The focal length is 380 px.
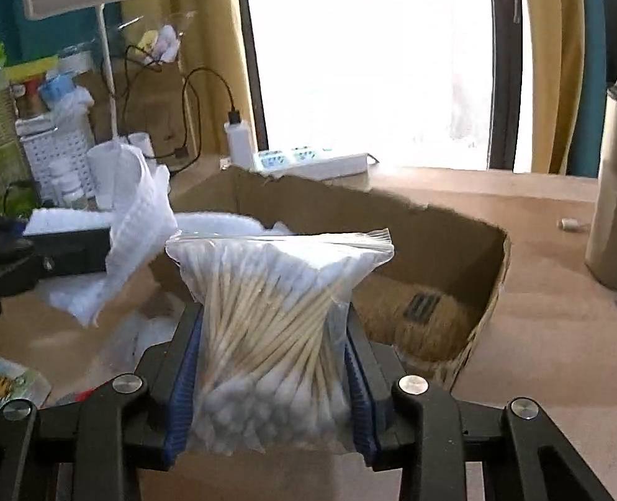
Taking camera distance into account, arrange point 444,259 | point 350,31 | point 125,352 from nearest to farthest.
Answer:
point 125,352 → point 444,259 → point 350,31

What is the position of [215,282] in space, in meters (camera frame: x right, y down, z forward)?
(-0.029, 0.010, 0.116)

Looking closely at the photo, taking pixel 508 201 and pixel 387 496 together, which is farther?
pixel 508 201

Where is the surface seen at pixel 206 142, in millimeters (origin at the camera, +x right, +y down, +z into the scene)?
(-165, -176, 590)

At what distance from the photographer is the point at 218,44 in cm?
54.9

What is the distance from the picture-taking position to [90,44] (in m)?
0.55

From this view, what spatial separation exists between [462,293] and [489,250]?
4.2 cm

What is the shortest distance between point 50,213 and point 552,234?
40.8 cm

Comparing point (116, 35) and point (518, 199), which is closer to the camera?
point (518, 199)

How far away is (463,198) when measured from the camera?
1.342 feet

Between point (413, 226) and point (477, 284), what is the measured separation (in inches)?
2.55

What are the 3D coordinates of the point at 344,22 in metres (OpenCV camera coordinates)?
(0.184, -0.997, 1.474)

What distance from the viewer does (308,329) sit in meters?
0.10

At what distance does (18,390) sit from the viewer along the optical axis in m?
0.19

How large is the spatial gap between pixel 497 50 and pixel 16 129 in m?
1.25

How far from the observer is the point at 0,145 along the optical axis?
1.291 ft

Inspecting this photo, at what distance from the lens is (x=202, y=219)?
26.2 cm

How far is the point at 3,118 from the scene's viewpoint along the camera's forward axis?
15.09 inches

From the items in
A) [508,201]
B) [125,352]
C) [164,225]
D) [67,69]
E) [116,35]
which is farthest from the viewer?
[67,69]

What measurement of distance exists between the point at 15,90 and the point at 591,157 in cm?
130.0

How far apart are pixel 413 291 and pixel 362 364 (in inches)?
6.37

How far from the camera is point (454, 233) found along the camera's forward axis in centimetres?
25.5

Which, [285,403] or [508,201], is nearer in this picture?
[285,403]
